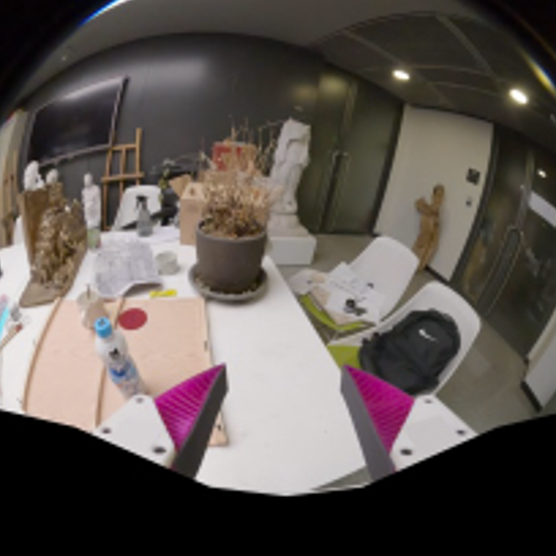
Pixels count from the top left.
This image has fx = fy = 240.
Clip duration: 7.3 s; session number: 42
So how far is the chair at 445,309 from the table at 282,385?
2.8 ft
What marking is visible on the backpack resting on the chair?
It has a small white swoosh logo.
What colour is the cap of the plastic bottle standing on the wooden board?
Blue
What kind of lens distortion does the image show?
Wide-angle fisheye distortion
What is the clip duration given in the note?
7.3 s
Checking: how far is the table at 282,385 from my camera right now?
1.6 ft
